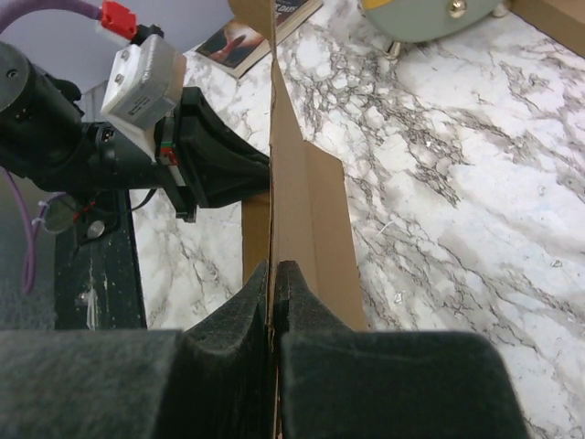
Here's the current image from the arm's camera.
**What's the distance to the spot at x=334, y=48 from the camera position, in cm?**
56.5 centimeters

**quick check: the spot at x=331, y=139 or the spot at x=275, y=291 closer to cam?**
the spot at x=275, y=291

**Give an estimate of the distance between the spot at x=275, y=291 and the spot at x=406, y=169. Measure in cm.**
35.2 centimeters

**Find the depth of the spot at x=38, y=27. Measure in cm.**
63.0 centimeters

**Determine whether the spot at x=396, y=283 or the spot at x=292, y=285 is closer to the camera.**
the spot at x=292, y=285

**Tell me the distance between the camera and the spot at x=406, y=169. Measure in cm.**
42.0 centimeters

